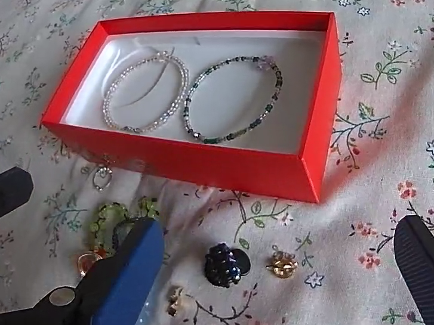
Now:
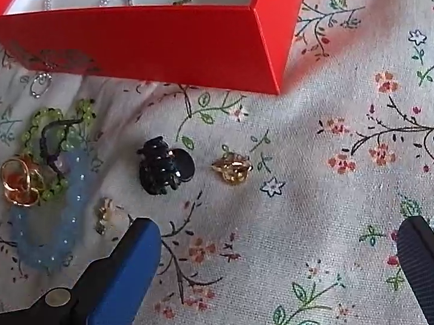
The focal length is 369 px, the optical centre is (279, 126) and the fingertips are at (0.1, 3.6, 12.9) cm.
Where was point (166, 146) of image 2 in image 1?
[228, 250]
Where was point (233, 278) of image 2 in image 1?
out of view
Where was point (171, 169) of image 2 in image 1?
[234, 270]
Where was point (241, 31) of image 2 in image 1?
[290, 168]
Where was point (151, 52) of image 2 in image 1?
[211, 171]
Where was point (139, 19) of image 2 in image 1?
[201, 152]
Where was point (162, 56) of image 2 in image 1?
[220, 175]
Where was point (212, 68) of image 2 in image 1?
[262, 182]
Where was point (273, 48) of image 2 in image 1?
[314, 172]
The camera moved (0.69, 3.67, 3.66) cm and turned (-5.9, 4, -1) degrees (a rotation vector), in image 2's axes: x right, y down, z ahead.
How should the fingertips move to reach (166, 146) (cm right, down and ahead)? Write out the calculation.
Match in image 1: (228, 250)
Lens distortion: too large to triangulate
Estimated depth ≈ 14.9 cm
Right of the camera ≈ -4.7 cm
Down from the camera ≈ 0.9 cm
Offset = (right, down, depth) - fingertips = (-4.7, 0.9, 14.9) - (0.1, 3.6, 12.9) = (-4.8, -2.7, 2.0) cm
Between the fingers? no
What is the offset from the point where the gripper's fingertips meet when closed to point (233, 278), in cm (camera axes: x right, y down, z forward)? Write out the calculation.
Match in image 1: out of view, so can't triangulate
Estimated depth ≈ 13.3 cm
Right of the camera ≈ -1.8 cm
Down from the camera ≈ 5.9 cm
Offset = (right, down, depth) - fingertips = (-1.8, 5.9, 13.3) - (0.1, 3.6, 12.9) = (-1.9, 2.3, 0.4) cm
Between the fingers? no
